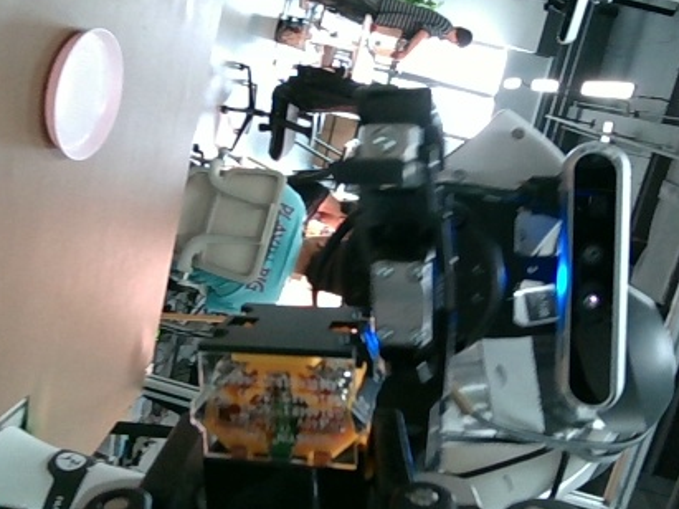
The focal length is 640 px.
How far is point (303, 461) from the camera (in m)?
0.16
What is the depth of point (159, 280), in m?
1.47
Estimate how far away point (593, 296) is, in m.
0.35
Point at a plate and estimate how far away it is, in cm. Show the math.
Location: (85, 85)
Edge pixels: (70, 157), (96, 29)
Apparent size = √((96 - 70)² + (157 - 29)²) = 131 px
Physical size ≈ 17.8 cm
Distance = focal length · physical size / apparent size = 640 · 17.8 / 131 = 87.0 cm
